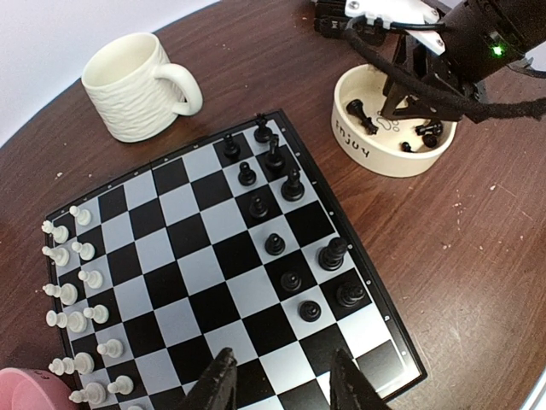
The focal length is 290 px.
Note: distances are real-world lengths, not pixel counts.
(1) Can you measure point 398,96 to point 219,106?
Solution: The distance is about 7.6 inches.
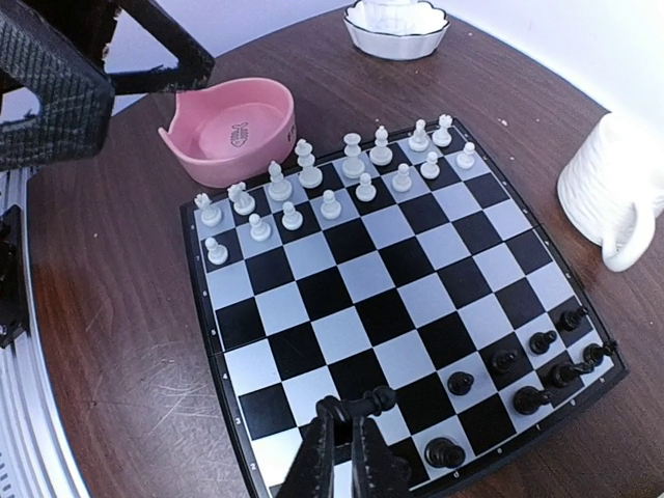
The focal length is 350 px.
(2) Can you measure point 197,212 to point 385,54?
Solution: The distance is about 11.9 inches.
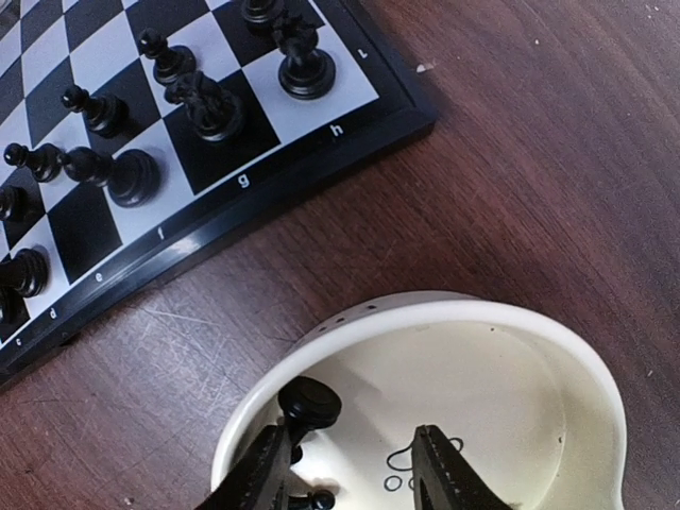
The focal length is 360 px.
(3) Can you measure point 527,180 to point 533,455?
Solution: The distance is about 4.0 inches.
